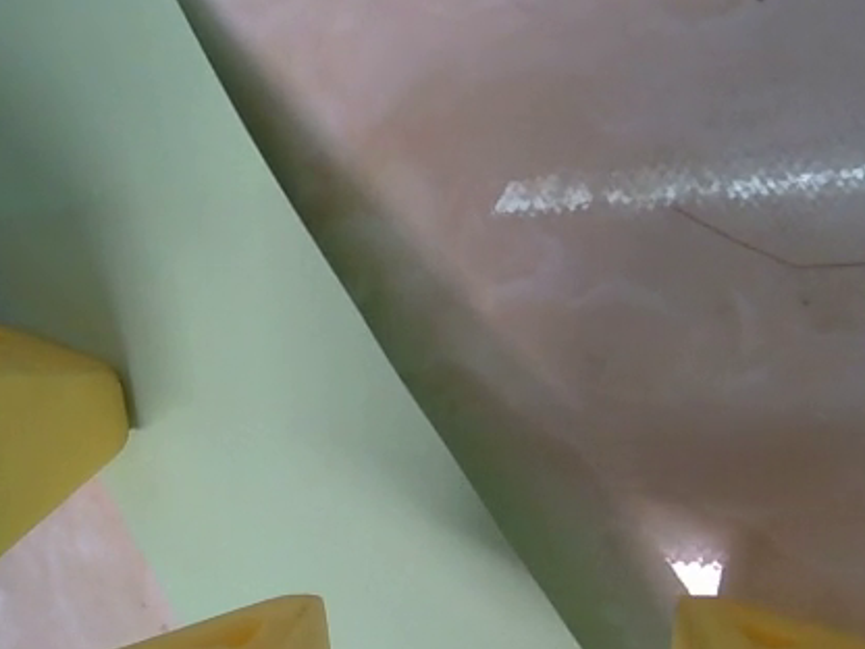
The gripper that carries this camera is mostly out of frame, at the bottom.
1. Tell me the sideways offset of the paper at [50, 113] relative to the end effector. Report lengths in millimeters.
Roughly 84mm to the left for the paper at [50, 113].
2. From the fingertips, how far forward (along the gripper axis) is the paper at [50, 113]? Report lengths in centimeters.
That'd be 8.6cm.
